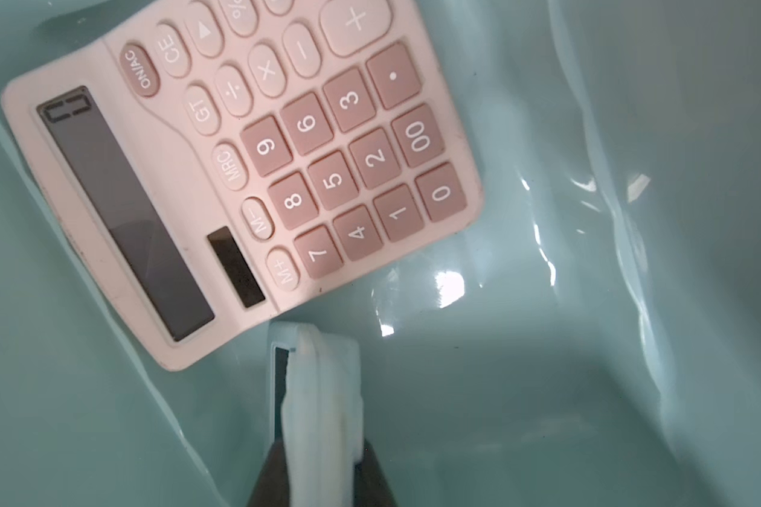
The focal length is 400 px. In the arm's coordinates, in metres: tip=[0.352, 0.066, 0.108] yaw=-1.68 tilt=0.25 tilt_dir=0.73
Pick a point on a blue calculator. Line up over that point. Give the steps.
Blue calculator: pixel (321, 387)
Where the gripper would land: (365, 284)
Offset right in the picture ≈ 0.001 m
Offset up in the picture ≈ 0.026 m (measured in the arm's xy plane; from this camera angle, the point appears below the landing spot)
Picture right, in the arm's axes = (cos(yaw), sin(yaw)) = (cos(-1.68), sin(-1.68)) = (-0.109, -0.994)
Picture up, in the arm's axes = (-sin(yaw), cos(yaw)) = (0.994, -0.109)
Move = offset right * picture right + offset up * picture up = 0.001 * (-0.109, -0.994) + 0.026 * (0.994, -0.109) = (0.026, -0.004) m
Target = tip + move = (0.352, 0.066) + (0.026, -0.004) = (0.378, 0.062) m
Distance to move = sqrt(0.026^2 + (-0.004)^2) = 0.026 m
Lined up before moving (within 0.02 m)? 0.026 >= 0.02, so no
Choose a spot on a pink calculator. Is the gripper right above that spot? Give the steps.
Pink calculator: pixel (244, 136)
Where the gripper would land: (365, 284)
Offset right in the picture ≈ -0.042 m
Offset up in the picture ≈ 0.064 m
Picture right, in the arm's axes = (cos(yaw), sin(yaw)) = (cos(-1.68), sin(-1.68)) = (-0.109, -0.994)
Picture up, in the arm's axes = (-sin(yaw), cos(yaw)) = (0.994, -0.109)
Move = offset right * picture right + offset up * picture up = -0.042 * (-0.109, -0.994) + 0.064 * (0.994, -0.109) = (0.068, 0.035) m
Target = tip + move = (0.352, 0.066) + (0.068, 0.035) = (0.420, 0.101) m
Distance to move = sqrt(0.068^2 + 0.035^2) = 0.076 m
Lined up (within 0.02 m)? 0.076 >= 0.02, so no
